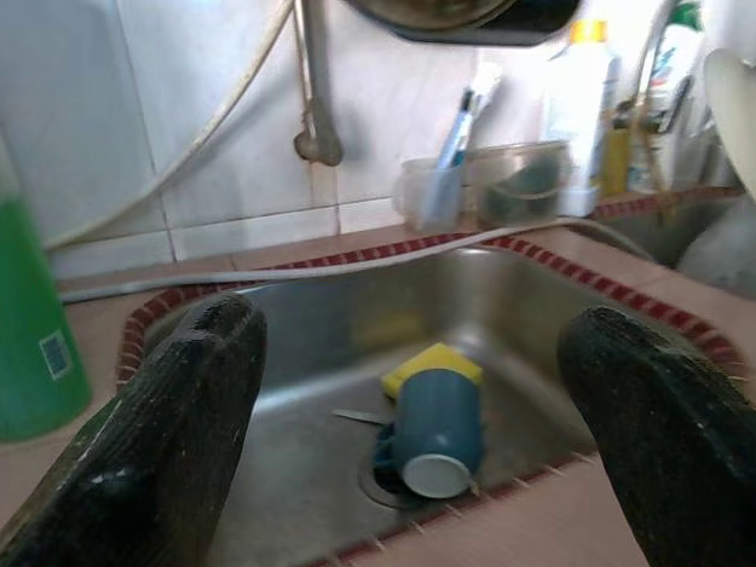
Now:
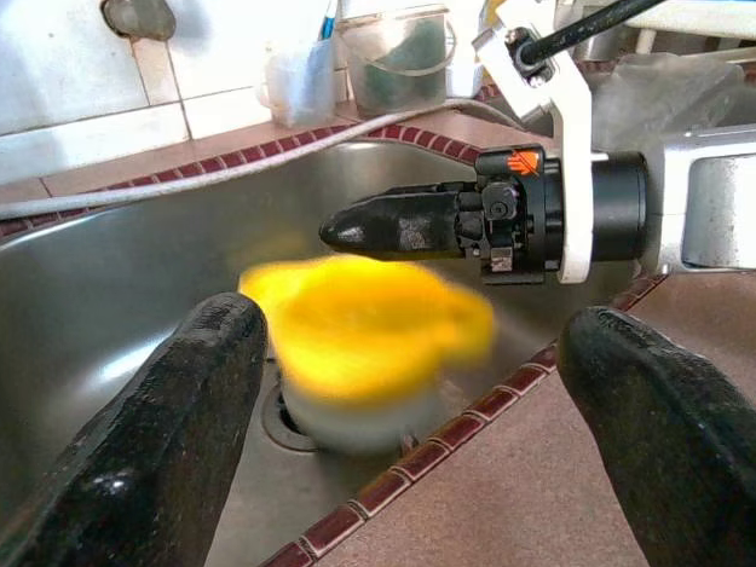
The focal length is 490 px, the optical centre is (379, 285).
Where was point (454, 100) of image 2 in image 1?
[565, 219]
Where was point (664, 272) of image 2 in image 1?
hidden
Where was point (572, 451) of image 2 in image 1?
[590, 523]
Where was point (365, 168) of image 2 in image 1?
[477, 270]
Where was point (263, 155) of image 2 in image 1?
[393, 252]
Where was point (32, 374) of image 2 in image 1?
hidden
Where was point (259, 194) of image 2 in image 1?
[385, 283]
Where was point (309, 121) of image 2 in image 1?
[434, 228]
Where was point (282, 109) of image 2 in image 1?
[413, 217]
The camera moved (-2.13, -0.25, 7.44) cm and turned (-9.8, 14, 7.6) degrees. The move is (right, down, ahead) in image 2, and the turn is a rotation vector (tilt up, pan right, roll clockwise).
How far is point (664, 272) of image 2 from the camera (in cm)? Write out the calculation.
Match in image 1: hidden, so can't triangulate
Depth by eye ≈ 19.6 cm
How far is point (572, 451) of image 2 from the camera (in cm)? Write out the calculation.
Match in image 1: (590, 523)
Lens distortion: small
Corrected for the turn = (590, 523) rotated by (9.8, -14, -7.6) degrees = (472, 395)
Parallax in x = 472 − 572 = -100 px
Pixels from centre = 472 − 379 = 93 px
Depth = (focal length × move right − pixels from centre × move ahead) / parallax = (490 × (-2.13) − 93 × 7.44) / (-100) = (-1043.7 − 691.92) / (-100) = -1735.62 / (-100) = 17.4 cm
